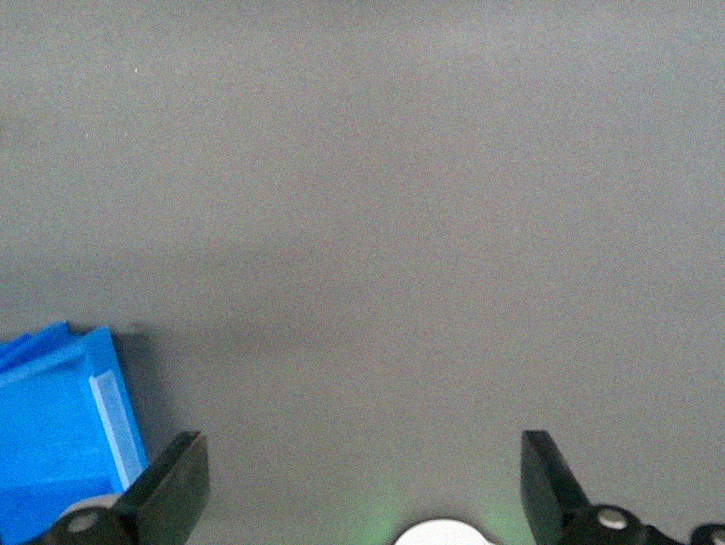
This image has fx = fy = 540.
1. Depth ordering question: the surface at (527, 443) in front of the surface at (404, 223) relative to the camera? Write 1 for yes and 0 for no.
1
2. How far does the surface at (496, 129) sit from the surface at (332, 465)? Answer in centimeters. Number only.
49
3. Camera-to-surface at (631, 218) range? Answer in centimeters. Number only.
62
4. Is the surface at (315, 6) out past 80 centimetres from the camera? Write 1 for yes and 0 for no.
0
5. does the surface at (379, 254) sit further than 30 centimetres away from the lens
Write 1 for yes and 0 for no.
1
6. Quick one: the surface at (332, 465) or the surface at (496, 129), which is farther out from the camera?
surface at (332, 465)
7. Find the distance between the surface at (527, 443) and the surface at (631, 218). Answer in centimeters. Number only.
56
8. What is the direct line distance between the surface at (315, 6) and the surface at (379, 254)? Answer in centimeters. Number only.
28
